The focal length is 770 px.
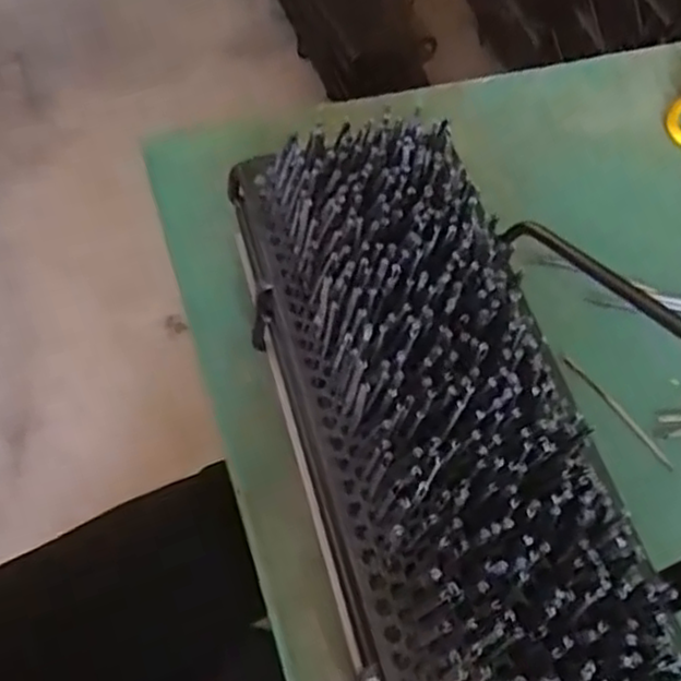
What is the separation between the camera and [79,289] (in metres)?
1.29

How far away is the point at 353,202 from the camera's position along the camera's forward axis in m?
0.42

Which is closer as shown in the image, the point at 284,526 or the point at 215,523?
the point at 284,526

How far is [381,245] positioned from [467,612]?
0.615 feet

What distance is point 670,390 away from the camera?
527 millimetres

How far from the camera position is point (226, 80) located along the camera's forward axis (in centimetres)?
154.3

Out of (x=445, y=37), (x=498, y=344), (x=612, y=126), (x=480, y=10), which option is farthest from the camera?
(x=445, y=37)

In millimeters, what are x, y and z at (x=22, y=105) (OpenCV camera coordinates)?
(-598, -444, 1474)

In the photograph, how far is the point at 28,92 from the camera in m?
1.46

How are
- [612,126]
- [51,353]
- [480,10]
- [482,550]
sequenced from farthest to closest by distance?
[480,10] → [51,353] → [612,126] → [482,550]

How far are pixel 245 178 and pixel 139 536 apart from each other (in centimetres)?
26.1

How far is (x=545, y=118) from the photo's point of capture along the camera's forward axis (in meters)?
0.63

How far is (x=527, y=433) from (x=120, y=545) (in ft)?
1.05

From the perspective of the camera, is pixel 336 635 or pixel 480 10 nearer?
pixel 336 635

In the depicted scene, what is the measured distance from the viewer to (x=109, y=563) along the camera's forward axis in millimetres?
544

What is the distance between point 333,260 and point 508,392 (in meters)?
0.12

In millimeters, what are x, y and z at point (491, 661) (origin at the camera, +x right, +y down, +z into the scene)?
(61, 128, 307)

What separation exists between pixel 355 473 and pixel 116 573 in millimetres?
247

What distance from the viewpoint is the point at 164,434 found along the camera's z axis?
1.18m

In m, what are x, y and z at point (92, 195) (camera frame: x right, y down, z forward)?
(-0.462, -0.270, 1.455)

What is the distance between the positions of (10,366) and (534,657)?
3.454ft

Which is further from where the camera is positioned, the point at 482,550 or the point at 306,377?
the point at 306,377

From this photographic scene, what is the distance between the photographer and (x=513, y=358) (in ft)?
1.24
